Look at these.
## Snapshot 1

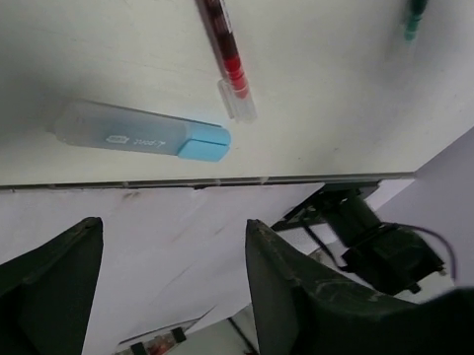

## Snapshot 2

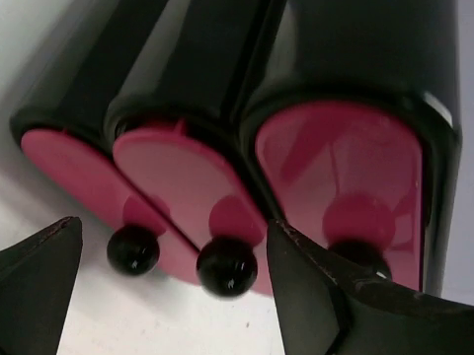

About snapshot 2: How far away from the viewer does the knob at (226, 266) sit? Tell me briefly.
Around 185 mm.
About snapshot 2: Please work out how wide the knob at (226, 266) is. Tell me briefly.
About 29 mm across.
